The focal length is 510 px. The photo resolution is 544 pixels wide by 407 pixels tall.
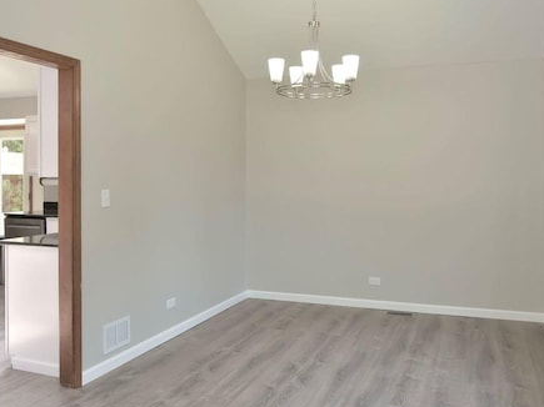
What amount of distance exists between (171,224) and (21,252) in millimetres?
1211

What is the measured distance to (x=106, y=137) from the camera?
3.75 m

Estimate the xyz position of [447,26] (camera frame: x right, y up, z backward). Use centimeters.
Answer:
(164, 165, -472)

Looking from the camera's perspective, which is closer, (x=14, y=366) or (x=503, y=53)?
(x=14, y=366)

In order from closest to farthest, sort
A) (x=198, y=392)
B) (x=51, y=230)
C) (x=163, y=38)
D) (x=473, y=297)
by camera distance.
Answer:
(x=198, y=392), (x=163, y=38), (x=473, y=297), (x=51, y=230)

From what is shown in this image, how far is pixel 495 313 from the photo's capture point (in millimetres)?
5057

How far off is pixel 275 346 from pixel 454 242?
7.13ft

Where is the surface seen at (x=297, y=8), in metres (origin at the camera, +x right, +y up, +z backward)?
(0.24, 1.86, -4.85)

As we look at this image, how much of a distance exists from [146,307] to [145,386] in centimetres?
84

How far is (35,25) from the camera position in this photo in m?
3.14

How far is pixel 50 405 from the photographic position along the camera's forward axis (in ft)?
10.7

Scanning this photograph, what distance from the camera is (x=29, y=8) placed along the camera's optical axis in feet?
10.1

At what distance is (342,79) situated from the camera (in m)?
3.56

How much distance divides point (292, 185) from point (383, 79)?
5.03ft

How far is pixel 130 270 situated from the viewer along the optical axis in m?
4.05

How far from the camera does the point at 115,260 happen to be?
389 centimetres

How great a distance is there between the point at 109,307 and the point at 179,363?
0.68m

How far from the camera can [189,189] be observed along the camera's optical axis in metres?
4.81

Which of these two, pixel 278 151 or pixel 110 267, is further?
pixel 278 151

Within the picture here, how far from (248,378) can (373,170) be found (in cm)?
272

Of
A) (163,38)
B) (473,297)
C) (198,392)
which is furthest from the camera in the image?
(473,297)

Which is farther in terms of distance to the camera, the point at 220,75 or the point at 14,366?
the point at 220,75

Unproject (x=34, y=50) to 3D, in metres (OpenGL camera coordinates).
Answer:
(-1.43, 0.93, -3.14)
